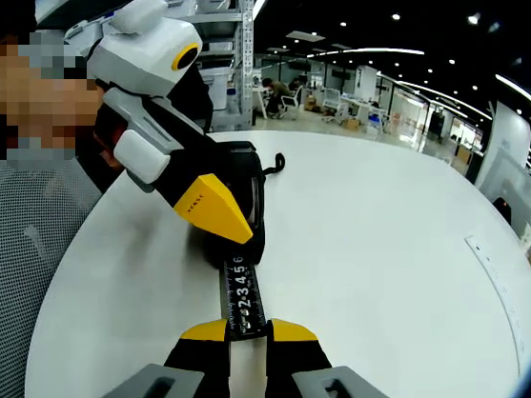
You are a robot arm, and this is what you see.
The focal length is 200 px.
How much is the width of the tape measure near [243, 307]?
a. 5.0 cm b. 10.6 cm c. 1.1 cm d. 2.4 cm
d
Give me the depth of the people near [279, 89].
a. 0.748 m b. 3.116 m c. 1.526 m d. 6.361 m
b
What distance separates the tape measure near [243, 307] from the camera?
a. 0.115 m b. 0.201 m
a
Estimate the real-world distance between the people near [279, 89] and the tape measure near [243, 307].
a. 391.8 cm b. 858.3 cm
a
